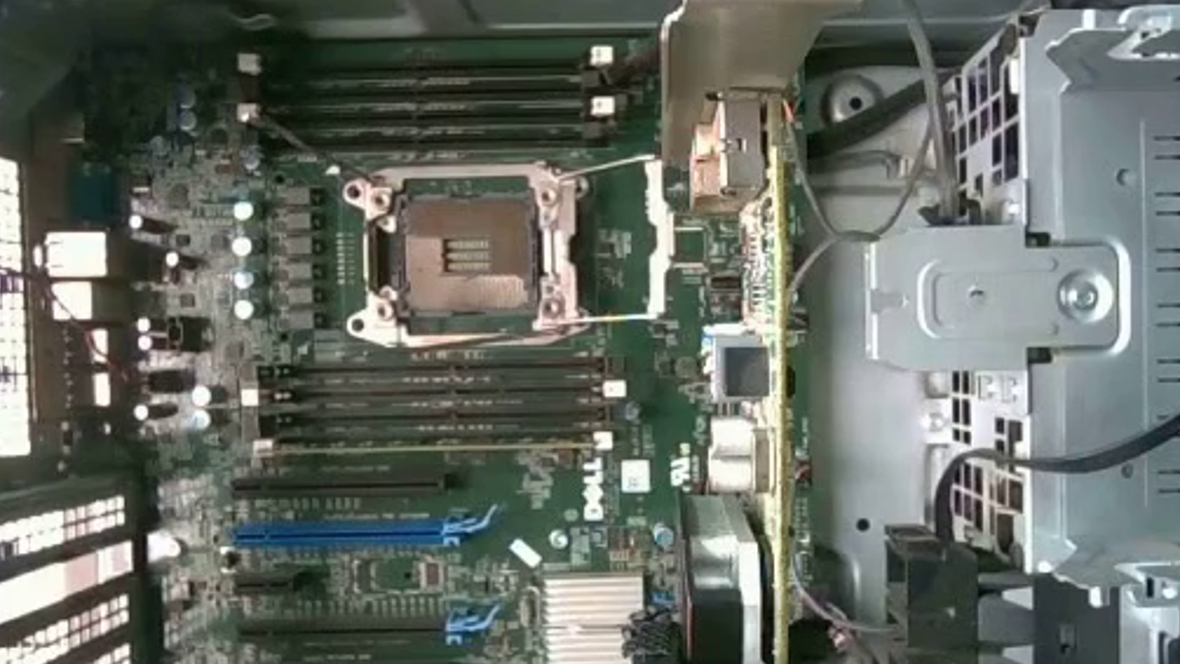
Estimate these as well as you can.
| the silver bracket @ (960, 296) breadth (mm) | 49 |
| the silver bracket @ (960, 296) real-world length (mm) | 86 |
